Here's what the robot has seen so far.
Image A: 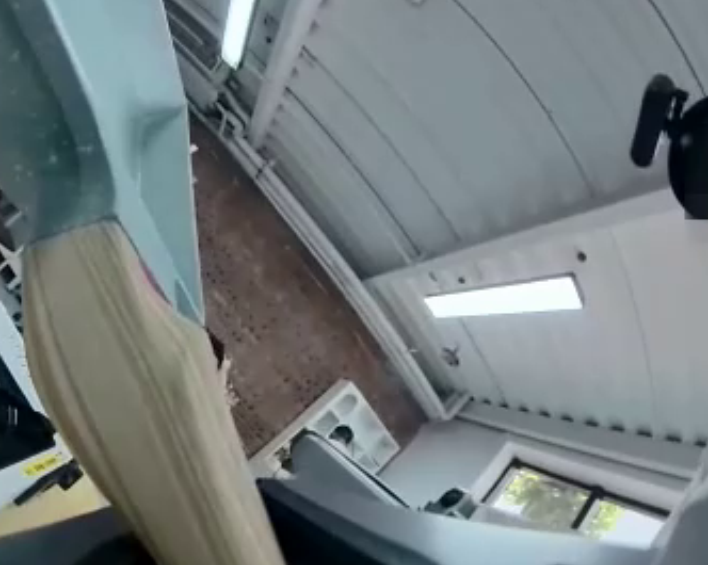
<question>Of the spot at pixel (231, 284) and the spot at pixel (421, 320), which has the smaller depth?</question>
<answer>spot at pixel (231, 284)</answer>
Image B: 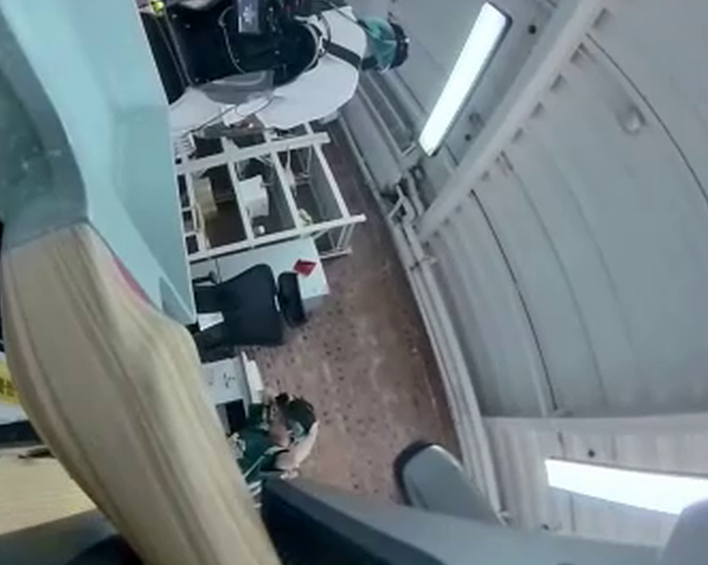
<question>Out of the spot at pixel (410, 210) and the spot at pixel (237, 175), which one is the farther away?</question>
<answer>spot at pixel (410, 210)</answer>
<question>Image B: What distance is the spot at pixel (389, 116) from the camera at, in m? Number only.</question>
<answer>3.22</answer>
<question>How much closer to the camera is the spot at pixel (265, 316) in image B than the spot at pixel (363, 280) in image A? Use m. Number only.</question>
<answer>1.78</answer>
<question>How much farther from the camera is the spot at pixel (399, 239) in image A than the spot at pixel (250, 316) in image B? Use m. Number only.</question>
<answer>1.13</answer>
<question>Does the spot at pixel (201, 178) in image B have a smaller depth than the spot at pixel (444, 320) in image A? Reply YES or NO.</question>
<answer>YES.</answer>
